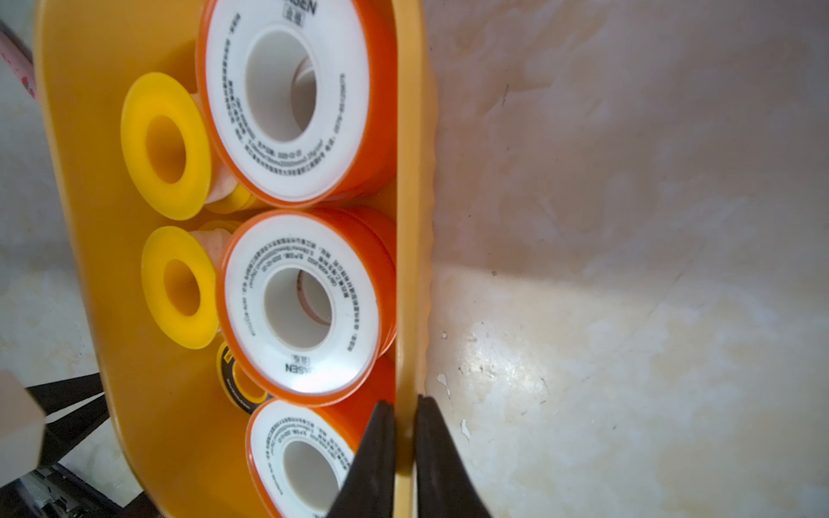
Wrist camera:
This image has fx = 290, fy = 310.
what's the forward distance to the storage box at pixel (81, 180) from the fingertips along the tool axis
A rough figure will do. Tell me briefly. Still 70 mm.
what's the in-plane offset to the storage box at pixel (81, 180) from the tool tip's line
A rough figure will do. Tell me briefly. About 152 mm left and 56 mm up.
